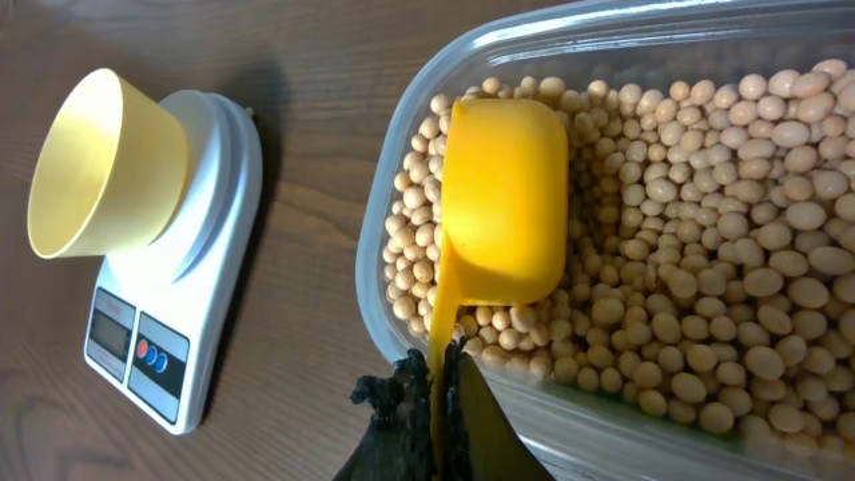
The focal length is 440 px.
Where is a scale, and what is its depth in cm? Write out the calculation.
Location: (164, 285)
Edge pixels: (134, 402), (216, 95)
Span in the image = sqrt((216 - 134)^2 + (402 - 95)^2) = 318 px
Real span ≈ 21.5 cm
Depth = focal length * real span / span in the image = 440 * 21.5 / 318 = 29.7 cm
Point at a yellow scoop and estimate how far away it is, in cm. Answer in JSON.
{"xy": [505, 154], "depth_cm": 11.1}
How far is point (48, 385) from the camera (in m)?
0.391
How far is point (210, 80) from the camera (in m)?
0.361
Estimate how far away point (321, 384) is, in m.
0.232
